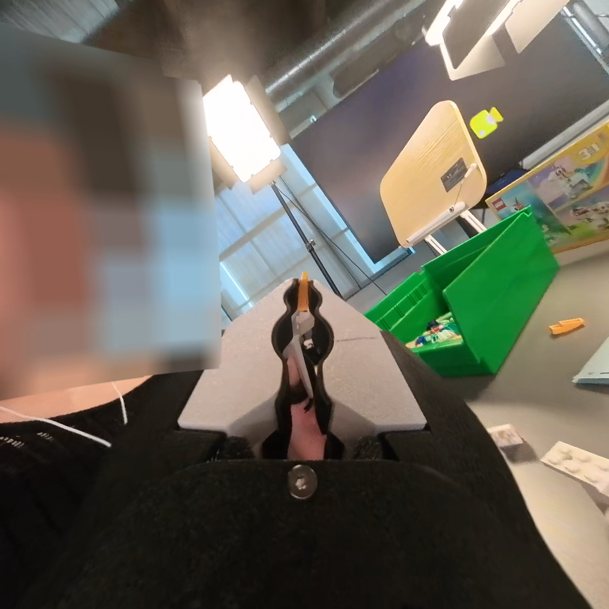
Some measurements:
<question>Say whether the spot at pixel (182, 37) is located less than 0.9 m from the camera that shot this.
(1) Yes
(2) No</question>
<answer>2</answer>
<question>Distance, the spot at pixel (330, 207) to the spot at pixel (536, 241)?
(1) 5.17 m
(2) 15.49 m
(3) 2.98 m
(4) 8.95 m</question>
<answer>3</answer>
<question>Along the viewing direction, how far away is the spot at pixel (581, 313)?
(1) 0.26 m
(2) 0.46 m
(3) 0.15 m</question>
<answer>1</answer>
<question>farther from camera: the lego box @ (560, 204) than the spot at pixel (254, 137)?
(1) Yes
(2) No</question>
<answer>2</answer>
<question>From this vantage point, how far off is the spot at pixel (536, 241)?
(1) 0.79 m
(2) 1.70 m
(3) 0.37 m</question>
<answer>3</answer>
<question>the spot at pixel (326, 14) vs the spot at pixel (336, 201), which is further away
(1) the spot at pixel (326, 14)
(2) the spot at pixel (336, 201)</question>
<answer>1</answer>
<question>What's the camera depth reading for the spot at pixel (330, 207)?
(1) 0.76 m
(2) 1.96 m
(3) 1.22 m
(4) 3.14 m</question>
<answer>4</answer>
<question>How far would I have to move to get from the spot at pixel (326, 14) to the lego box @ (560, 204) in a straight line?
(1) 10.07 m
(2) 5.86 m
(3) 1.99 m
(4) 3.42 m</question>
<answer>4</answer>
